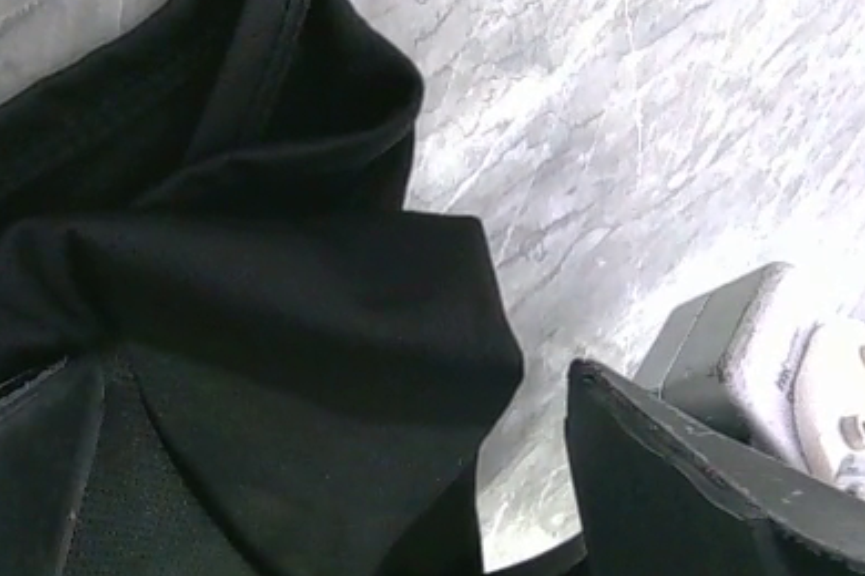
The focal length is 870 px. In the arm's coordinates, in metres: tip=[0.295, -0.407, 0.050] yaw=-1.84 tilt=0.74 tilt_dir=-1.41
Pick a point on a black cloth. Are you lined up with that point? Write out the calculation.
Black cloth: pixel (156, 297)
Where the gripper would land if lowered straight down: (300, 351)
Offset right in the image ~ -0.022 m
Offset up in the image ~ 0.016 m
Image right, in the arm's axes = (cos(yaw), sin(yaw)) = (cos(-1.84), sin(-1.84)) = (-0.266, -0.964)
Image up, in the arm's axes = (-sin(yaw), cos(yaw)) = (0.964, -0.266)
Move = offset right * image right + offset up * image up = -0.022 * (-0.266, -0.964) + 0.016 * (0.964, -0.266) = (0.021, 0.017) m
New position = tip + move = (0.295, -0.407) + (0.021, 0.017) = (0.316, -0.390) m
Distance to move = sqrt(0.021**2 + 0.017**2) = 0.027 m
Lined up (within 0.02 m)? 0.027 >= 0.02, so no
